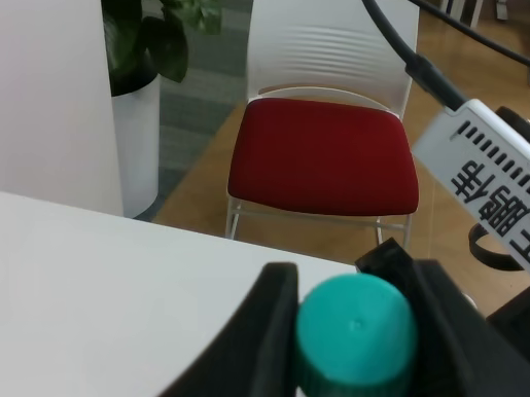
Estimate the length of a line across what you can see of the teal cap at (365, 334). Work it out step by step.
True size ≈ 2.0 cm
Edge pixels: (295, 334), (417, 334)
Size in the image = 417 − 295 = 122 px
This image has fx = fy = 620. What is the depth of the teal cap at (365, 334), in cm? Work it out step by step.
Depth = focal length × true size / size in the image = 620 × 2.0 / 122 = 10.2 cm
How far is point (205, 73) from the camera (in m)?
2.343
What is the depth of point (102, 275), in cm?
58.2
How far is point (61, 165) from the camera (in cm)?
86.9
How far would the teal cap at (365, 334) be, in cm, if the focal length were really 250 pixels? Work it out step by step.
Depth = focal length × true size / size in the image = 250 × 2.0 / 122 = 4.1 cm
